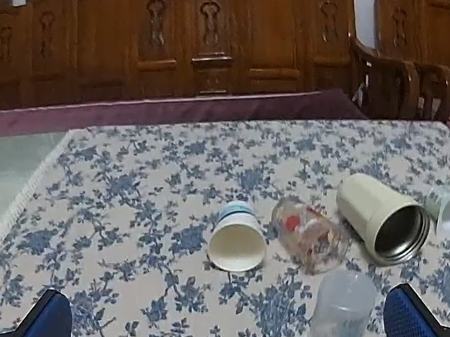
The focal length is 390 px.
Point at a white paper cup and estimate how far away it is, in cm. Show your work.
Position in the image: (237, 243)
Edges: (230, 271), (247, 203)
Apparent span = √((247 − 230)² + (271 − 203)²) = 70 px
True span ≈ 9.3 cm
Distance from the camera = focal length × true span / apparent span = 390 × 9.3 / 70 = 51.8 cm
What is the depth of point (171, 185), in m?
0.680
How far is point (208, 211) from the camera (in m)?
0.606
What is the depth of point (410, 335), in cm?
9.5
